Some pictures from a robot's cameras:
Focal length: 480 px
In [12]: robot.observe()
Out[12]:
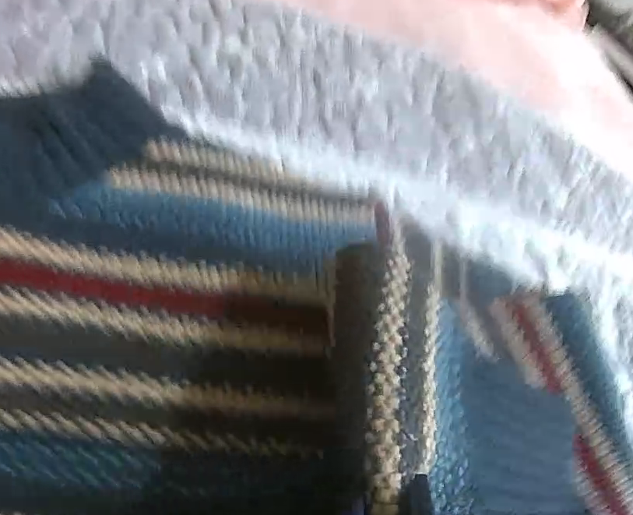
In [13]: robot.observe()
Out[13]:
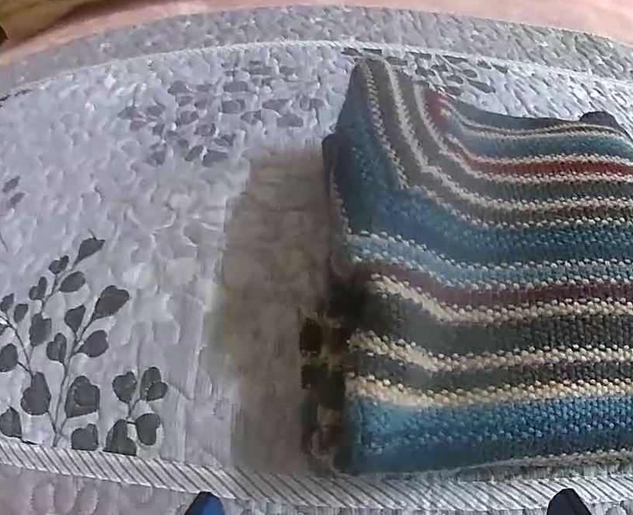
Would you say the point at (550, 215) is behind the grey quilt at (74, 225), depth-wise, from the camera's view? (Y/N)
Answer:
N
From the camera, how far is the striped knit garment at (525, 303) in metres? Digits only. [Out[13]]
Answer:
0.22
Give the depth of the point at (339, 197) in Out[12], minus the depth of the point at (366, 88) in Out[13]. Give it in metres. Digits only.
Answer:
-0.07
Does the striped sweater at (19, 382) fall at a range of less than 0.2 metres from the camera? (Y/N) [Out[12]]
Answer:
Y
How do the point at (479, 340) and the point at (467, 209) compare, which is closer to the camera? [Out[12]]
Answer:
point at (479, 340)
